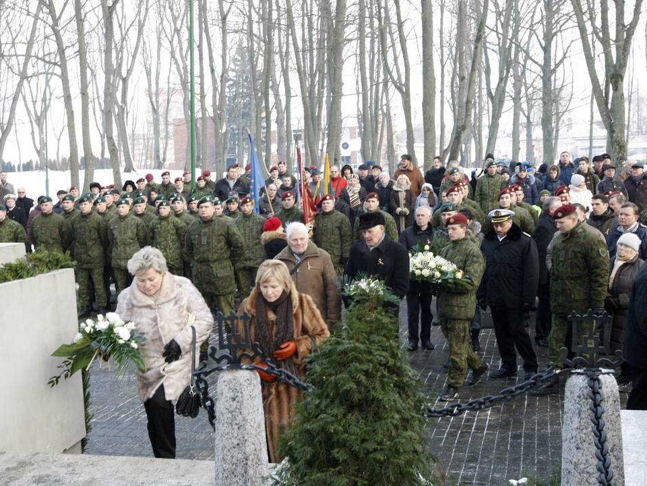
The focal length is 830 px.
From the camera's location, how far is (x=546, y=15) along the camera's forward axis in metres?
34.5

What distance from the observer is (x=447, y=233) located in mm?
10907

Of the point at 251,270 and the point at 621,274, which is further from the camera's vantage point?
the point at 251,270

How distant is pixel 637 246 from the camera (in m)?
8.63

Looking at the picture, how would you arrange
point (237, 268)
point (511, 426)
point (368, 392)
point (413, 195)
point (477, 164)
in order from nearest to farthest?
point (368, 392)
point (511, 426)
point (237, 268)
point (413, 195)
point (477, 164)

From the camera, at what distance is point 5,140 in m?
41.8

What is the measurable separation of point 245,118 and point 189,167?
1142cm

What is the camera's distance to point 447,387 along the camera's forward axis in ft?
29.6

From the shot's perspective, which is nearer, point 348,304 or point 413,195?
point 348,304

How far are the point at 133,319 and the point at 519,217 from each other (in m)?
7.37

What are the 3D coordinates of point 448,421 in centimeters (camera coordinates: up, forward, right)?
(-170, 790, 119)

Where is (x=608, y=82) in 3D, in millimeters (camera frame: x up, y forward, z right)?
(3914, 20188, 6979)

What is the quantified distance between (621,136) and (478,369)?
12.5 m

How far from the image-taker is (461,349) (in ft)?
29.4

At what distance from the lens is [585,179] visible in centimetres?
1821

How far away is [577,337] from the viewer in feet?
14.0

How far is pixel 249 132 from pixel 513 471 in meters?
10.6

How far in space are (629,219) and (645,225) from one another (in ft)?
9.35

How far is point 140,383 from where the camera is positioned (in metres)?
6.44

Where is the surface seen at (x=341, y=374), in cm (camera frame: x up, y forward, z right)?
(-61, 385, 8)

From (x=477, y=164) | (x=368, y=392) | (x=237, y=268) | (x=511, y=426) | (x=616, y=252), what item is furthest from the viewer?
(x=477, y=164)

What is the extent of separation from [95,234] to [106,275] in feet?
2.64
